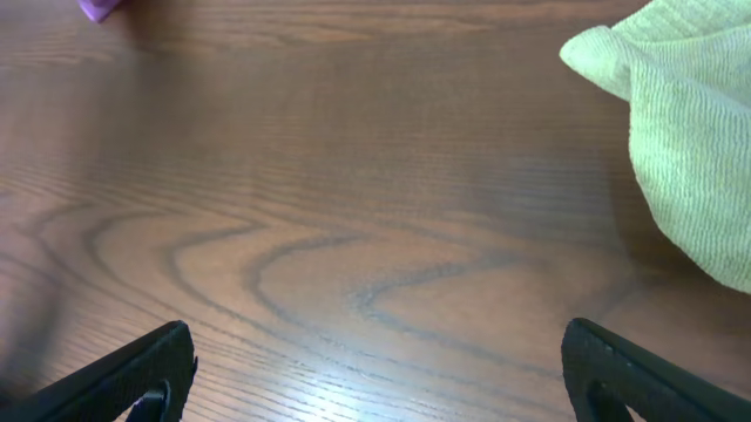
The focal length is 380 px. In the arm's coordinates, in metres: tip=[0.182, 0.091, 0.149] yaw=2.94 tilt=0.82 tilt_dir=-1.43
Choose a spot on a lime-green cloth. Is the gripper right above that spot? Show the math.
Lime-green cloth: at (699, 121)
Where the gripper would land: (458, 345)
Gap right in the picture ≈ 0.128 m
Gap up in the picture ≈ 0.102 m
Picture right, in the arm's axes = (cos(yaw), sin(yaw)) = (cos(2.94), sin(2.94)) = (-0.980, 0.200)
Picture up, in the arm's axes = (-sin(yaw), cos(yaw)) = (-0.200, -0.980)
Move = gap right × picture right + gap up × picture up = 0.128 × (-0.980, 0.200) + 0.102 × (-0.200, -0.980) = (-0.146, -0.074) m
Target = tip + move = (0.182, 0.091) + (-0.146, -0.074) = (0.036, 0.017) m
Length of the move = √((-0.146)² + (-0.074)²) = 0.164 m
Lined up (within 0.02 m)? 0.164 ≥ 0.02, so no
